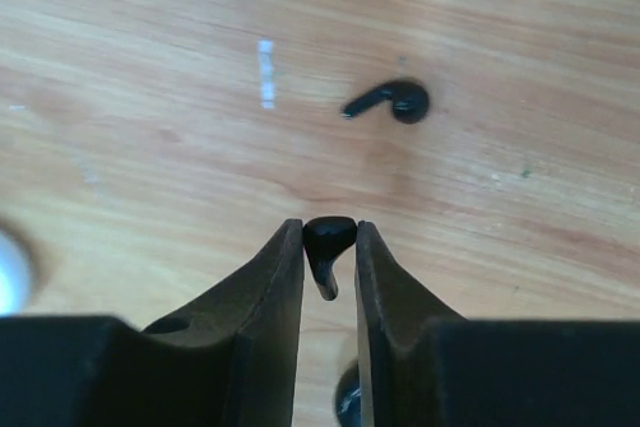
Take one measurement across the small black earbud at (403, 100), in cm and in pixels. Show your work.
Physical size ~ 2.6 cm
Edges: (360, 96), (428, 103)
Size in the image = sqrt((428 - 360)**2 + (103 - 96)**2) = 68 px
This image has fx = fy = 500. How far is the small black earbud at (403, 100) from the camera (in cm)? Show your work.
Depth = focal length * physical size / size in the image = 500 * 2.6 / 68 = 19.1 cm
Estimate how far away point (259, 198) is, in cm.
20.7
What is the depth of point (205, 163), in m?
0.20
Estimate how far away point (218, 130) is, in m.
0.20
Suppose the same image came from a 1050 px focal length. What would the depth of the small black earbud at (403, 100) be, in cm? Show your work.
Depth = focal length * physical size / size in the image = 1050 * 2.6 / 68 = 40.1 cm
